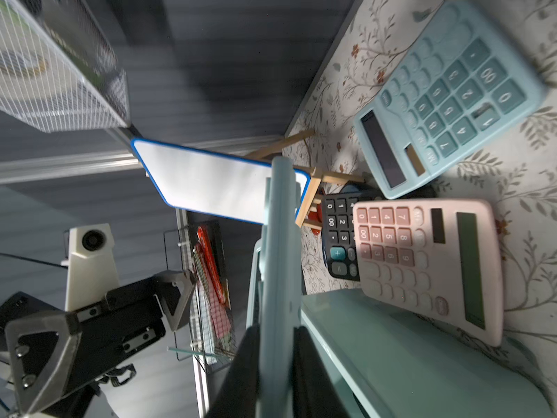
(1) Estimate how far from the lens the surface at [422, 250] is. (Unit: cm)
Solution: 24.9
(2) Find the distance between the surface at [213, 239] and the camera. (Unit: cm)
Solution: 65.8
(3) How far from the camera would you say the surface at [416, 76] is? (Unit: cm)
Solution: 23.2
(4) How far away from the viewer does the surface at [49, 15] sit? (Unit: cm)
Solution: 20.3
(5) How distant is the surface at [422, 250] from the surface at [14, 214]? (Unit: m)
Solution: 1.013
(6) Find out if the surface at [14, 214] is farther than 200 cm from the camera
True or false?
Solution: False
